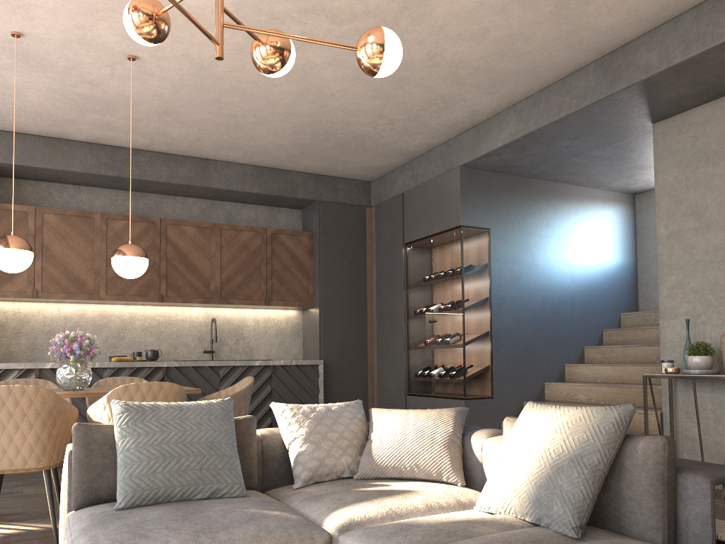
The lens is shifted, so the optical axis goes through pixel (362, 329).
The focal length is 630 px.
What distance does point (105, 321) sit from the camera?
642 cm

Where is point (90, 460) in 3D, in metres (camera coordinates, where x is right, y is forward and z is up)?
(-1.12, 2.57, -0.54)

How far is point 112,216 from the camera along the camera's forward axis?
6173mm

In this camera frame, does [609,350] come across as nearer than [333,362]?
Yes

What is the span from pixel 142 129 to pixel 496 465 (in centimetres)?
475

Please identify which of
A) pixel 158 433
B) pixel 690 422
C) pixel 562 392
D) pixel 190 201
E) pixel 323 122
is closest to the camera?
pixel 158 433

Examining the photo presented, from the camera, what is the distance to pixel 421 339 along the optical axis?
643 centimetres

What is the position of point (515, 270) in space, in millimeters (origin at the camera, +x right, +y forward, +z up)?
(1501, 6124, 579)

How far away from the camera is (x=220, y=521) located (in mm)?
2220

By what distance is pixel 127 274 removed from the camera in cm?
418

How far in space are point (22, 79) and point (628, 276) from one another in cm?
602

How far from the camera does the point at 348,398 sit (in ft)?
23.3

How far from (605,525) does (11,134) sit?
5.89 metres

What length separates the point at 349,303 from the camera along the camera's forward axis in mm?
7160

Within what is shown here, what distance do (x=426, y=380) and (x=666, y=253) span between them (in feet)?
8.34

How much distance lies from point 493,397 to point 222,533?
4155 mm

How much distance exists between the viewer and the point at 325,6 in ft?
12.3

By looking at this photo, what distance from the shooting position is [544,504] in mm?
2054

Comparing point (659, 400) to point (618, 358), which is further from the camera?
point (618, 358)

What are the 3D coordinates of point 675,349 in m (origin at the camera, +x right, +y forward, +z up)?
(2.34, 4.68, -0.15)

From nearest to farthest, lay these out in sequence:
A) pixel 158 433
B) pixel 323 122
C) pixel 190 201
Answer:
pixel 158 433 → pixel 323 122 → pixel 190 201

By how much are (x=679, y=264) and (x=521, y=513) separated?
329 cm

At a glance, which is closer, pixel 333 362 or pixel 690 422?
pixel 690 422
